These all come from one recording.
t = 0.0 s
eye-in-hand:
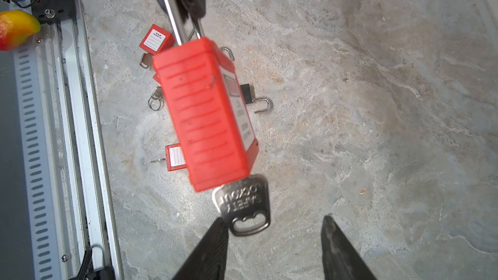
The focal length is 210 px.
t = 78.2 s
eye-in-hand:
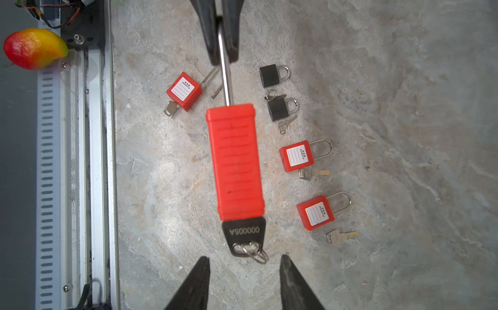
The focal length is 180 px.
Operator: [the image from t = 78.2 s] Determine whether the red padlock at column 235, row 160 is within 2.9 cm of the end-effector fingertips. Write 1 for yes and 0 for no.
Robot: 0
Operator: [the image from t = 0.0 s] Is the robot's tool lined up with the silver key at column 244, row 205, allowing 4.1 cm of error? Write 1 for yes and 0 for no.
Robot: 1
